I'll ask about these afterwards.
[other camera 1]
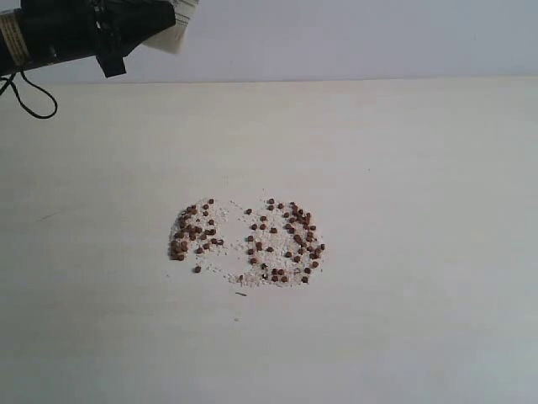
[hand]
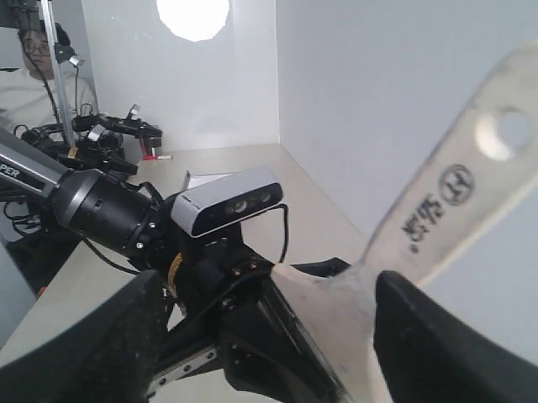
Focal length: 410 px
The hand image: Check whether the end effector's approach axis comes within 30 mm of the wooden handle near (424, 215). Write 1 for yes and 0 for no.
0
